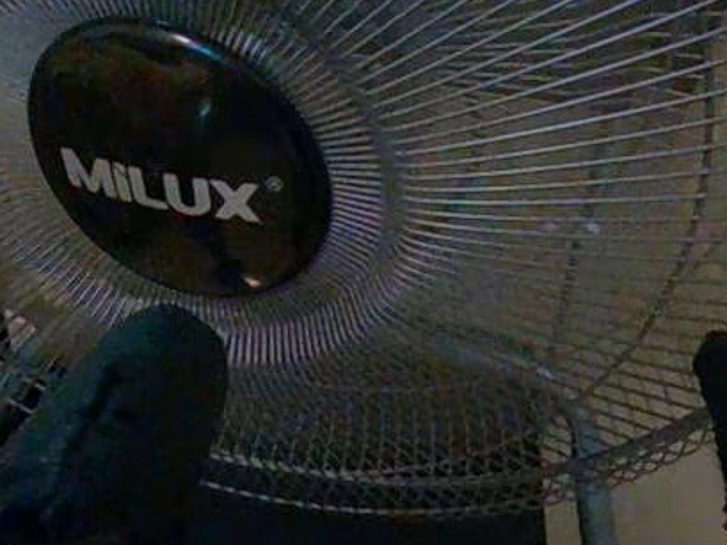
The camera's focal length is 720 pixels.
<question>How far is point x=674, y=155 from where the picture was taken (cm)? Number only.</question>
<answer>16.1</answer>
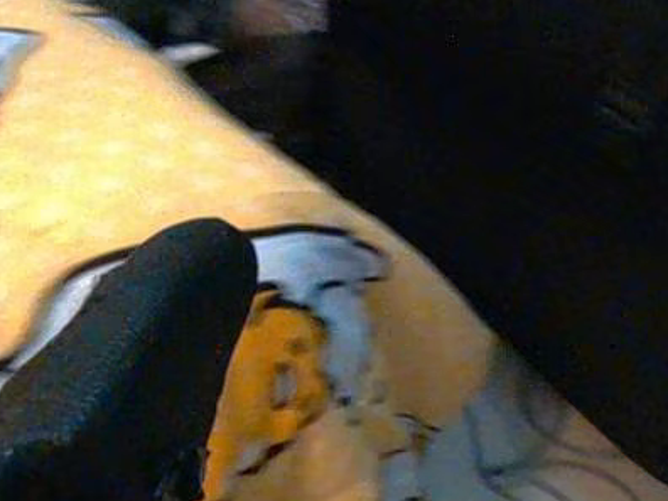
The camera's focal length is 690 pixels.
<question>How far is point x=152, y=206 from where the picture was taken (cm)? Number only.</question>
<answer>29.4</answer>
